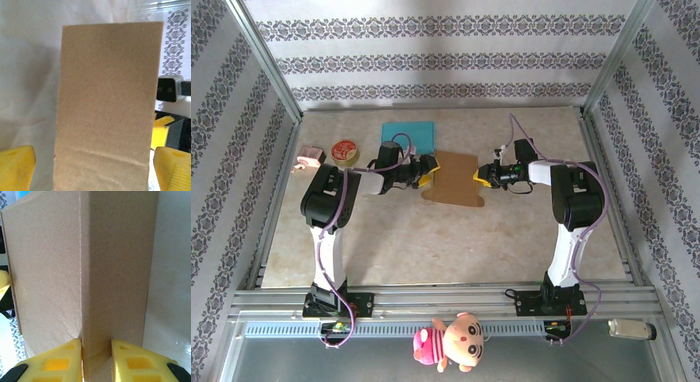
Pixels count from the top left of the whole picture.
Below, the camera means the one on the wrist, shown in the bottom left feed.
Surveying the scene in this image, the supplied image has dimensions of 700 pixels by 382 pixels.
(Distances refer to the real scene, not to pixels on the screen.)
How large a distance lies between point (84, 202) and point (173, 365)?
0.07m

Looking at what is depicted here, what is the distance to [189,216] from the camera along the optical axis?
0.07 m

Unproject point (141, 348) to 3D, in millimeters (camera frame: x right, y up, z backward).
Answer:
(23, -31, -77)

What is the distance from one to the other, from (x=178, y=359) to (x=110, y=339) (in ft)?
0.14

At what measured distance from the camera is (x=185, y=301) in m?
0.08

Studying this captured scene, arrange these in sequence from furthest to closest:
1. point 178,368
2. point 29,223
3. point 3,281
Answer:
point 3,281 → point 29,223 → point 178,368

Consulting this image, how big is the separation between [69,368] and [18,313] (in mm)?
157

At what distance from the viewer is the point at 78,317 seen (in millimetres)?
84

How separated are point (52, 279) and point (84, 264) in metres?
0.04

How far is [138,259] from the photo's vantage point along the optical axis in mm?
88

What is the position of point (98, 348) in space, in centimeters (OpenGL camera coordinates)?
(0.2, -3.3, -8.4)

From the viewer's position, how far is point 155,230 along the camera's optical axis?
92 mm

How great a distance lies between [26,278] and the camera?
0.14m

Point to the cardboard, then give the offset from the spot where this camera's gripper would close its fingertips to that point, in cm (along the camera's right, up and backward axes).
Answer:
(117,270), offset (0.9, 4.4, 1.4)

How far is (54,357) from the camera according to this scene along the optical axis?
0.07 meters

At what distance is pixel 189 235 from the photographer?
0.249ft

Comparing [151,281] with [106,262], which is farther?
[151,281]

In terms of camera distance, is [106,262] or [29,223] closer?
[106,262]
